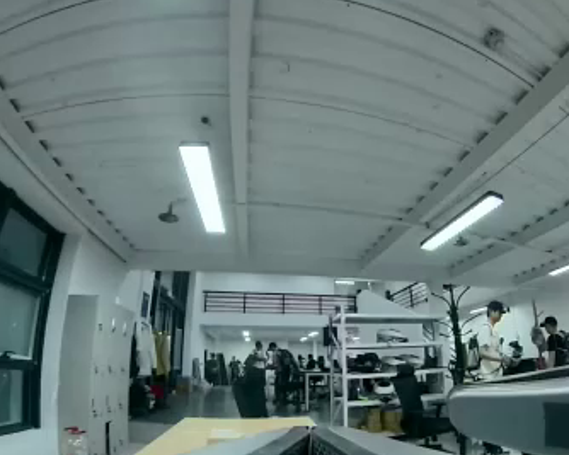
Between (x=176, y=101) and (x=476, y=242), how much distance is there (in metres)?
3.93

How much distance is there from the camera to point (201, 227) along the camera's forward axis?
3150 mm

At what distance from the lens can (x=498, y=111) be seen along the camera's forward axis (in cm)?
152.0

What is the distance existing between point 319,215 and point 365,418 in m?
2.66

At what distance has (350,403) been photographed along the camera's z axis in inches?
98.95

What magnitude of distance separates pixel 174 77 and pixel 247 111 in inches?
20.15

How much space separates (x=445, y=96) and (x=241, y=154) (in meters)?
1.45

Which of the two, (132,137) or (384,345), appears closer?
(132,137)

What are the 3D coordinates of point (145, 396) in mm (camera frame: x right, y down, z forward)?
(-2137, 2343, 3012)

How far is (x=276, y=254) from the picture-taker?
12.671 ft

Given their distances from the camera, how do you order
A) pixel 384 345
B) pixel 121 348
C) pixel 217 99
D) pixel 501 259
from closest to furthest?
pixel 217 99, pixel 121 348, pixel 384 345, pixel 501 259

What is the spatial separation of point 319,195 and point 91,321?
257.2 cm

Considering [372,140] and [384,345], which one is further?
[384,345]

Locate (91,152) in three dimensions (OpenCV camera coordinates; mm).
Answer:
(-1596, -708, 1969)

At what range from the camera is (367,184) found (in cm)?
241.8

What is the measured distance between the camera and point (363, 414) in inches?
104.51

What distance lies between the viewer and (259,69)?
1.52 meters

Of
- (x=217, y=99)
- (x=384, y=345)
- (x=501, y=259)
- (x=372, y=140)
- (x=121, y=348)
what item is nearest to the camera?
(x=217, y=99)

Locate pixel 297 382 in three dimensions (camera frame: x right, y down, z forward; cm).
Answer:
(19.1, 259.8, 379.6)

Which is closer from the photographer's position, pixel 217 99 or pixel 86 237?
pixel 217 99

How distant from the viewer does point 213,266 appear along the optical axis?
3701 mm

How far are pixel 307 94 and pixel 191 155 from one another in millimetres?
826

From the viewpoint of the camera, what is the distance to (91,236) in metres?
2.73
